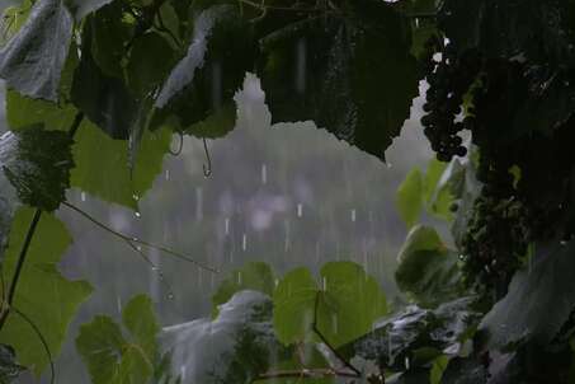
deeper object, the thin twig @ [137, 240] vs the broad green leaf @ [207, 70]: The thin twig
the green foliage @ [328, 304] real width: 0.4 feet
the hanging grape bunch @ [447, 96] real-world length: 0.4 feet
the hanging grape bunch @ [447, 96] camera distance: 5.4 feet
est. length of the thin twig @ [137, 240]: 0.6 feet
measured distance the broad green leaf @ [207, 70] to the green foliage @ [328, 304]: 1.9 feet
